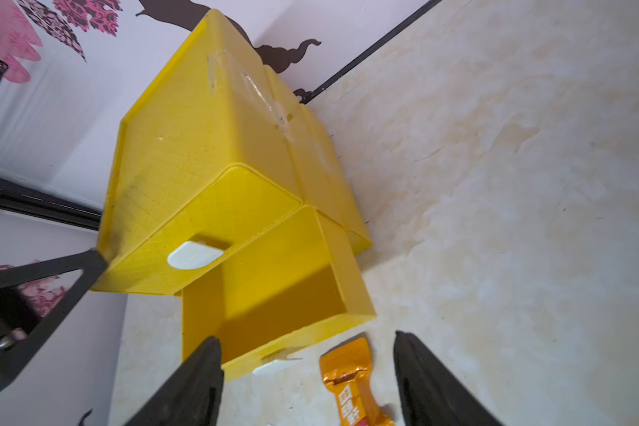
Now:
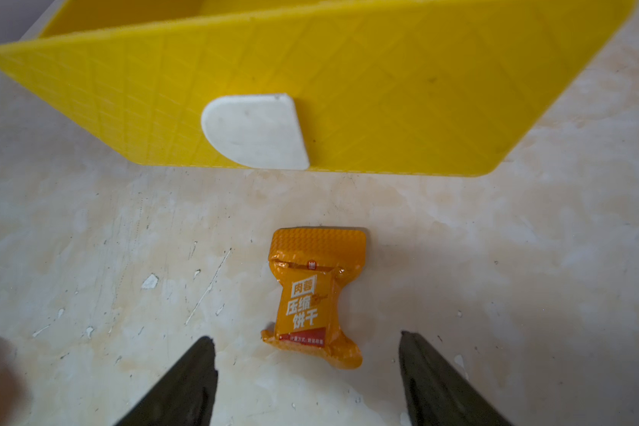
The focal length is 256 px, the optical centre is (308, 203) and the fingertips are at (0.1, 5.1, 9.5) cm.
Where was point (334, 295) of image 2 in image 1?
[364, 390]
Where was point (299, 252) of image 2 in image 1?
[336, 370]
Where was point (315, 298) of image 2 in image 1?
[353, 399]
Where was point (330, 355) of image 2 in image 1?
out of view
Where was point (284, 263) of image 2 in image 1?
[331, 381]
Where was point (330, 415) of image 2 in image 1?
out of view
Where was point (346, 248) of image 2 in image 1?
[358, 354]
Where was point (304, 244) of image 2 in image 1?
[336, 363]
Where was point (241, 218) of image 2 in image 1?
[298, 360]
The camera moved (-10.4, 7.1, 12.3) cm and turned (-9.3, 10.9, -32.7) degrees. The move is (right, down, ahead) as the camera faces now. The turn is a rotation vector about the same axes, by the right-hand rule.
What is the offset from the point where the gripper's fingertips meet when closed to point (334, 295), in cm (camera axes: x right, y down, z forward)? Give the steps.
Same point in image 1: (364, 390)
Lens distortion: small, but non-square pixels can throw off triangulation
Estimated depth ≈ 16.4 cm
Right of the camera ≈ 1.7 cm
Down from the camera ≈ 5.5 cm
From the fingertips = (right, down, depth) - fingertips = (1.7, 5.5, 16.4) - (0.1, 5.1, 9.5) = (1.6, 0.4, 6.9) cm
Would closing now pinch that exact spot? no
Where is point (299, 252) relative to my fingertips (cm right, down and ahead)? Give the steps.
Same point in image 1: (336, 370)
Lens distortion: small, but non-square pixels can throw off triangulation
Estimated depth ≈ 18.2 cm
Right of the camera ≈ -0.7 cm
Down from the camera ≈ 3.3 cm
From the fingertips = (right, down, depth) - fingertips = (-0.7, 3.3, 18.2) - (0.1, 5.1, 9.5) = (-0.8, -1.8, 8.7) cm
Would closing now pinch that exact spot? no
